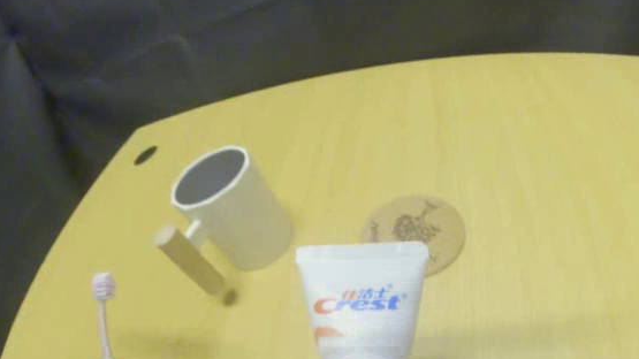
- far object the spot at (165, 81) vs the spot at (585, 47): the spot at (165, 81)
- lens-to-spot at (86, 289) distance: 0.379 meters
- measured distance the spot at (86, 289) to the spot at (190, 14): 0.595 meters
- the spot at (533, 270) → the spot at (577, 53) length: 0.495 meters
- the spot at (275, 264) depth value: 0.307 meters
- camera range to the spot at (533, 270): 0.221 meters
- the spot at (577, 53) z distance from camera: 0.478 meters
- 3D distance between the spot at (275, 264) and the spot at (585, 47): 0.607 meters
